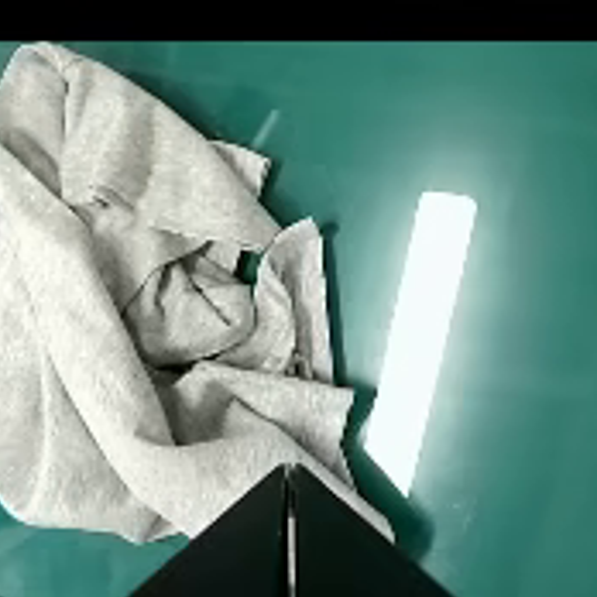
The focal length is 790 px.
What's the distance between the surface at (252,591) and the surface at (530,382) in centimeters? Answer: around 30.3 centimetres
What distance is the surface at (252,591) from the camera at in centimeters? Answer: around 10.8 centimetres
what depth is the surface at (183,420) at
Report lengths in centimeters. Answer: around 43.0 centimetres
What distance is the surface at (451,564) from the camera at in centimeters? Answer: around 40.3 centimetres
